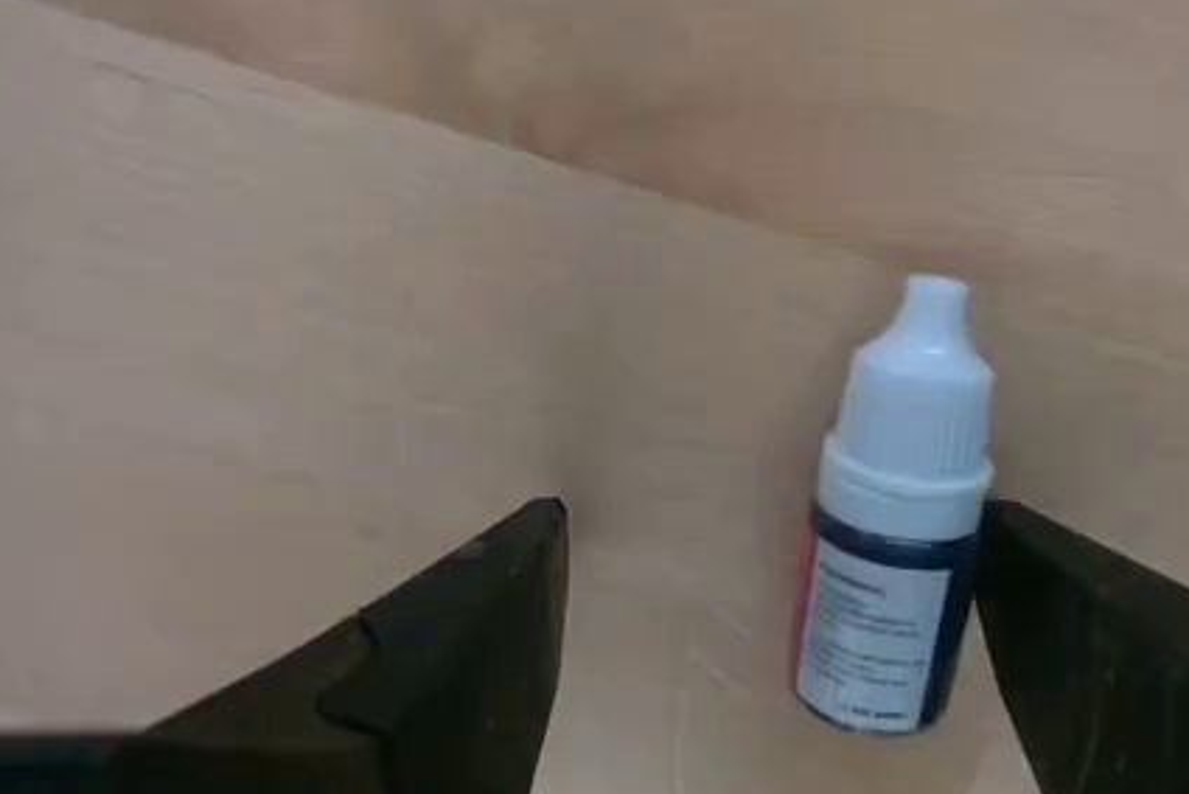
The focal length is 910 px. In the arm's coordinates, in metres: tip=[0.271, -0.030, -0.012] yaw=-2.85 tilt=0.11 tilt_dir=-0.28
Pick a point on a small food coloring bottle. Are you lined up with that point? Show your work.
Small food coloring bottle: at (890, 570)
Going straight down, the gripper lands at: (791, 534)
Offset right in the image ≈ 0.010 m
Offset up in the image ≈ 0.004 m
Image right, in the arm's axes = (cos(yaw), sin(yaw)) = (cos(-2.85), sin(-2.85)) = (-0.958, -0.287)
Image up, in the arm's axes = (-sin(yaw), cos(yaw)) = (0.287, -0.958)
Move = offset right × image right + offset up × image up = 0.010 × (-0.958, -0.287) + 0.004 × (0.287, -0.958) = (-0.008, -0.007) m
Target = tip + move = (0.271, -0.030) + (-0.008, -0.007) = (0.263, -0.037) m
Length of the move = √((-0.008)² + (-0.007)²) = 0.011 m
Lined up (within 0.02 m)? 0.011 < 0.02, so yes
